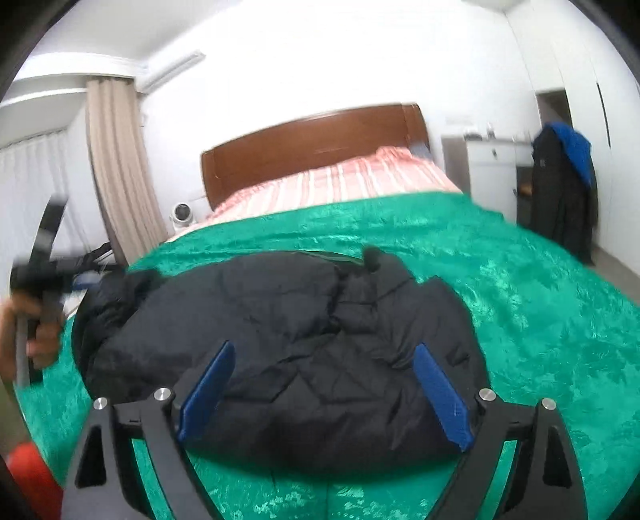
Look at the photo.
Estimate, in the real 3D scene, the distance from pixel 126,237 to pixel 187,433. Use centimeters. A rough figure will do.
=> 294 centimeters
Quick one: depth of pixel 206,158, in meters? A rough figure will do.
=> 2.02 meters
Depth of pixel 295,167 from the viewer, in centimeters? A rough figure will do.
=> 191 centimeters
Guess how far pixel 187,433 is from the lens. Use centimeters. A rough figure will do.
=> 6 centimeters
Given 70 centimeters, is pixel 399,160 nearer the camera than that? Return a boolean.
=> false
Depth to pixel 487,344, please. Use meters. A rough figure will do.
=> 0.23 meters
